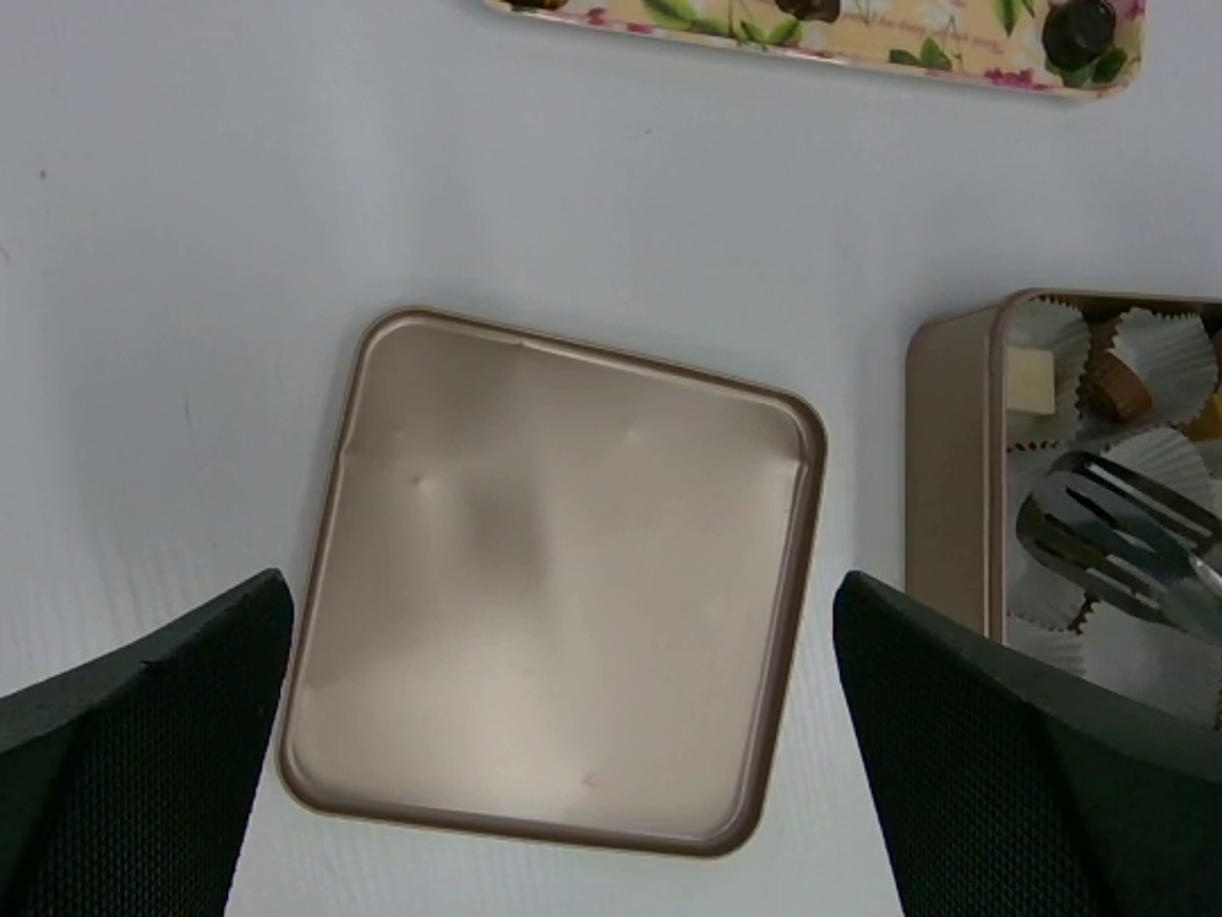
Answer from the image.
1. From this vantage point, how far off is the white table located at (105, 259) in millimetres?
307
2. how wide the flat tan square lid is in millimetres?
190
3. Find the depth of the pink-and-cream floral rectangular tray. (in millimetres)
370
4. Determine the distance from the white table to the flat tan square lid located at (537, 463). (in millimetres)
168
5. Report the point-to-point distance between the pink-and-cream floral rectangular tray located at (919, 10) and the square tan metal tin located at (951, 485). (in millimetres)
201
